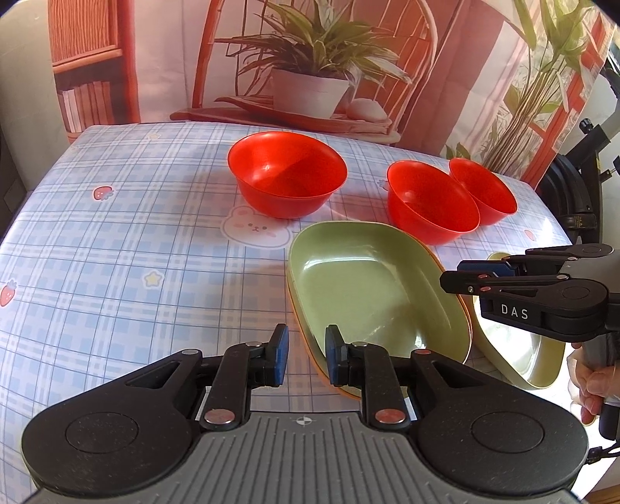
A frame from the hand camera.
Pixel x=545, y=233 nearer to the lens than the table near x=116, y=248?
no

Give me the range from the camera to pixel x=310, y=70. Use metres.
0.433 metres.

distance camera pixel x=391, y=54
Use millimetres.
Roughly 410 millimetres.

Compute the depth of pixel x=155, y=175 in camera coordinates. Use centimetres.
Depth: 30.7 centimetres.

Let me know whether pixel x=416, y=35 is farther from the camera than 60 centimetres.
no

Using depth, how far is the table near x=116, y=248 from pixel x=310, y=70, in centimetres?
I get 42.7 centimetres.

